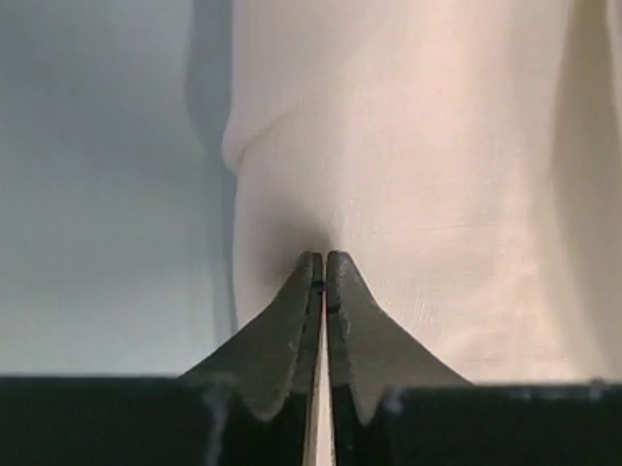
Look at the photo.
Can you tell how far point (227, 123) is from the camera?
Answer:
146 millimetres
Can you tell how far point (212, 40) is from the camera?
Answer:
137 millimetres
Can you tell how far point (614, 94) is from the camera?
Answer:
160 millimetres
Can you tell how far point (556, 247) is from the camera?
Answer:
187 millimetres
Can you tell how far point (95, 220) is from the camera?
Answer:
147 millimetres
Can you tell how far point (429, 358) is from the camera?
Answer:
89 millimetres
